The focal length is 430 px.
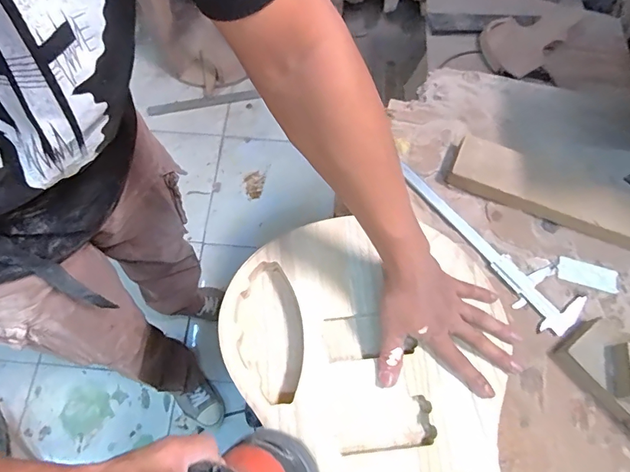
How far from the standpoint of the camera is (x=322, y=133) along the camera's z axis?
1.074ft

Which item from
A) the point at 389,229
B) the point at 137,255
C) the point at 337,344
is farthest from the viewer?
the point at 137,255

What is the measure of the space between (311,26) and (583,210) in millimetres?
475

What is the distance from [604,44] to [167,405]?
60.63 inches

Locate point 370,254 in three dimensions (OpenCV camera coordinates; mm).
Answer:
(67, 23, 524)

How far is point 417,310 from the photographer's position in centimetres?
43.5

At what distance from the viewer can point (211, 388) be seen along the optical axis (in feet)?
3.655

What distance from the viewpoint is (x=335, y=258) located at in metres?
0.522

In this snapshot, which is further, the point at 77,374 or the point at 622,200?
the point at 77,374

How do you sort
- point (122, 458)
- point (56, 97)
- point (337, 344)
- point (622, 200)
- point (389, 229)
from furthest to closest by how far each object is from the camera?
point (622, 200) → point (337, 344) → point (389, 229) → point (122, 458) → point (56, 97)

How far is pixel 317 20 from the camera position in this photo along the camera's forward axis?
271 millimetres

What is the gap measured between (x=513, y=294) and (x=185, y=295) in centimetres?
79.4

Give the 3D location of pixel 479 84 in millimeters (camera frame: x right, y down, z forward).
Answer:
(256, -237, 679)

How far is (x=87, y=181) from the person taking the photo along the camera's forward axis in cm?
45.1

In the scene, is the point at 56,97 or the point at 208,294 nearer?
the point at 56,97

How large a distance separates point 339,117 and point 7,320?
1.562 ft

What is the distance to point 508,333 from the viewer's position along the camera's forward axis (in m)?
0.490

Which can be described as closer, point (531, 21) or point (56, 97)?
point (56, 97)

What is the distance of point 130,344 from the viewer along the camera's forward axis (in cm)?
74.9

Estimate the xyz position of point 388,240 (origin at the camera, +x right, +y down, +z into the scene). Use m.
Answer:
(0.068, 0.004, 0.396)

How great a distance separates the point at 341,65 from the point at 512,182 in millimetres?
386

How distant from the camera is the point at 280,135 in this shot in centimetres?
143.4

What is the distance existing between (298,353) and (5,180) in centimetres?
34.1
